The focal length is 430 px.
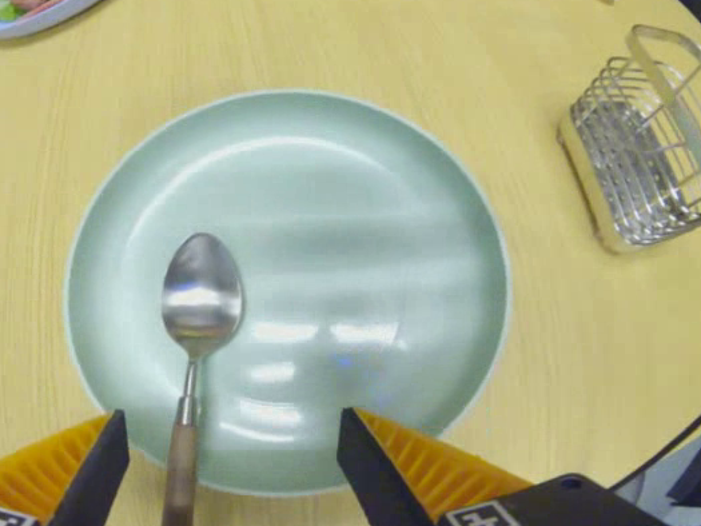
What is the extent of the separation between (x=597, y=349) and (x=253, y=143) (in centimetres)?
23.1

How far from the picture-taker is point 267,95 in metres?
0.203

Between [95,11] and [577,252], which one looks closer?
[577,252]

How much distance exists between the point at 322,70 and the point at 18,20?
0.269 metres

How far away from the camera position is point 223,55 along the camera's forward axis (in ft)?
0.819

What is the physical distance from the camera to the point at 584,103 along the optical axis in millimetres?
205

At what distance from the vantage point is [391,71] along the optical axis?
252 millimetres

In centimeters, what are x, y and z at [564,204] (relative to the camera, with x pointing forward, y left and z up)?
(23.0, -12.9, 3.5)

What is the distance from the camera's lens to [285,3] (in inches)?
10.54

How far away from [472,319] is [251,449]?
0.122 metres

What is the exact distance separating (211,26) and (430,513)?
1.111 ft

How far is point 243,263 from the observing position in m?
0.205

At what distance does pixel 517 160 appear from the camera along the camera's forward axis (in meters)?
0.237

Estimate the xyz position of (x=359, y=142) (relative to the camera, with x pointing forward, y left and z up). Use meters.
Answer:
(0.217, -0.007, 0.071)

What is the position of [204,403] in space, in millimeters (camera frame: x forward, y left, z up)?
(185, 65, -78)

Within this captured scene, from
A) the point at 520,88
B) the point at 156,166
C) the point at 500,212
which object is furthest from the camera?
the point at 520,88

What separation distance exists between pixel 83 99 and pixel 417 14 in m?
0.257

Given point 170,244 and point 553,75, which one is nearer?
point 170,244

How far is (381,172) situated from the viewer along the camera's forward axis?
218mm

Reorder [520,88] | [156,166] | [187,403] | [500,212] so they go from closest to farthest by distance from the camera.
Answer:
[187,403]
[156,166]
[500,212]
[520,88]

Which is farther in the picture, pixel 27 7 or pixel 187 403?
pixel 27 7

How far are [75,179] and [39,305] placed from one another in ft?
0.301

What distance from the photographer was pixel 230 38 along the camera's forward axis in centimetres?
25.5
